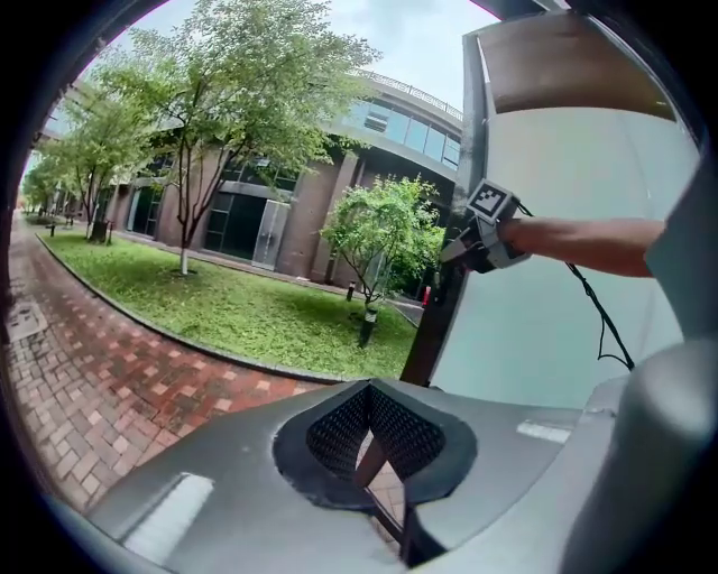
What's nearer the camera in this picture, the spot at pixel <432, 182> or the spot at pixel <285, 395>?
The spot at pixel <285, 395> is nearer the lens.
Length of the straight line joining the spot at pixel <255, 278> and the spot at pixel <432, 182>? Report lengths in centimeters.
About 746 cm, straight-line.
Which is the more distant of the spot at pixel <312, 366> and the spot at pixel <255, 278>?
The spot at pixel <255, 278> is further away.
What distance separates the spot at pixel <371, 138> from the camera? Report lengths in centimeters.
It's about 517 cm away.
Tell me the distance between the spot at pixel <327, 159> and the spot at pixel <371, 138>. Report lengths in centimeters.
Straight line: 445 cm.
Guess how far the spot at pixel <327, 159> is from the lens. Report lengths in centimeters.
Roughly 249 cm.
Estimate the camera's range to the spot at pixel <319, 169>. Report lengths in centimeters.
About 548 cm.
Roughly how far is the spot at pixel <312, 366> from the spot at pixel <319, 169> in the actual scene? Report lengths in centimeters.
I'd say 659 cm.
